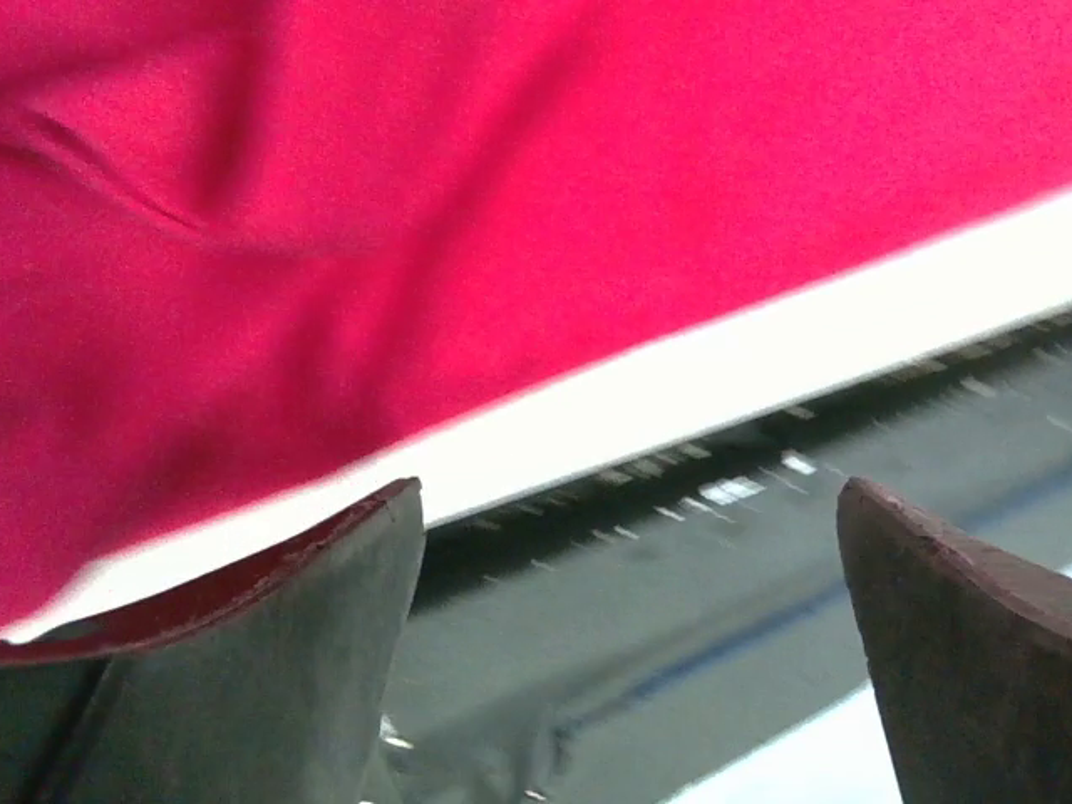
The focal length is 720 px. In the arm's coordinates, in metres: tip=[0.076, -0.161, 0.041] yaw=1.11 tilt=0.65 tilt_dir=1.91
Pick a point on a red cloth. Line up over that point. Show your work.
Red cloth: pixel (304, 216)
Where the gripper would land: (565, 431)
Offset right in the picture ≈ -0.049 m
Offset up in the picture ≈ 0.056 m
Picture right, in the arm's axes = (cos(yaw), sin(yaw)) = (cos(1.11), sin(1.11)) = (0.445, 0.896)
Picture up, in the arm's axes = (-sin(yaw), cos(yaw)) = (-0.896, 0.445)
Move = offset right × picture right + offset up × picture up = -0.049 × (0.445, 0.896) + 0.056 × (-0.896, 0.445) = (-0.072, -0.019) m
Goal = tip + move = (0.076, -0.161) + (-0.072, -0.019) = (0.004, -0.180) m
Length of the move = √((-0.072)² + (-0.019)²) = 0.074 m
Lined up before the move (within 0.02 m)? 0.074 ≥ 0.02, so no
